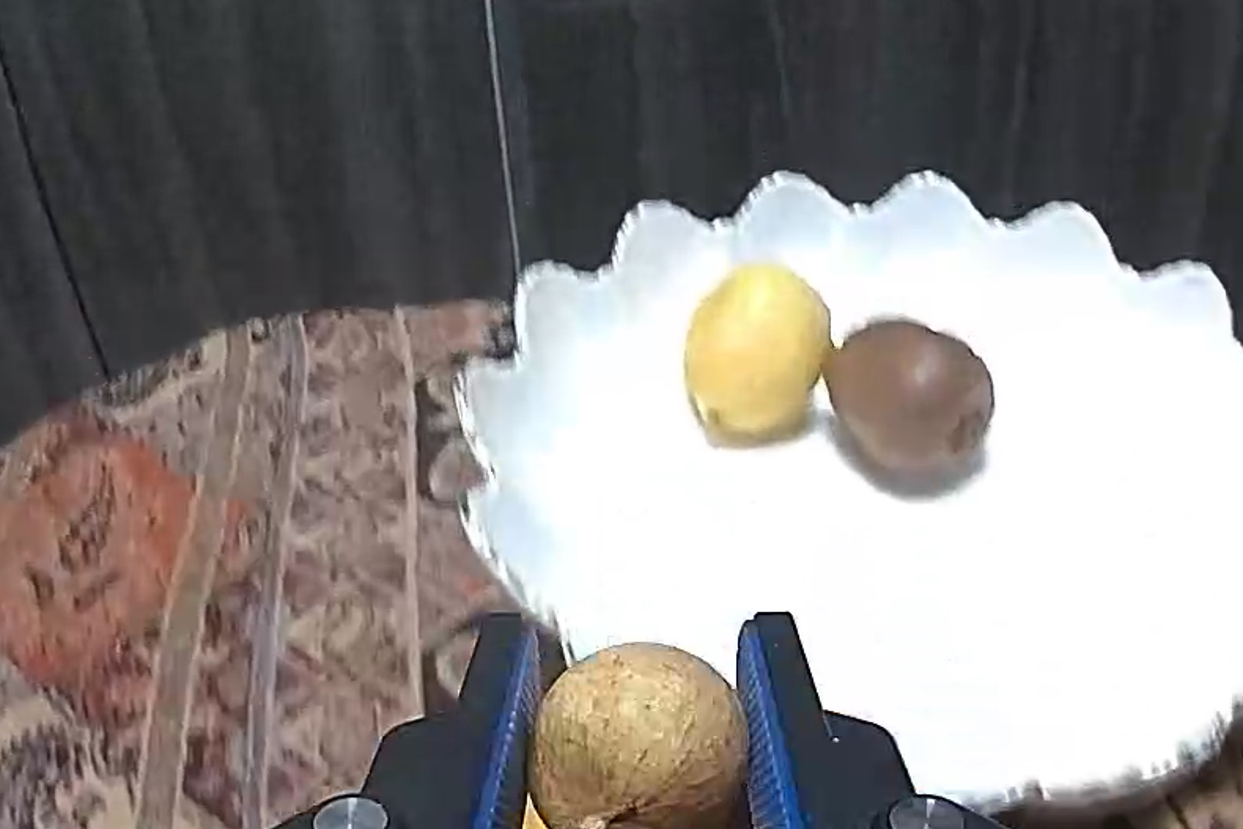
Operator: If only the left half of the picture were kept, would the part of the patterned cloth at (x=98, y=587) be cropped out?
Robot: no
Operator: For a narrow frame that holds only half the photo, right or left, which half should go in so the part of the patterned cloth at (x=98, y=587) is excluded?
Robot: right
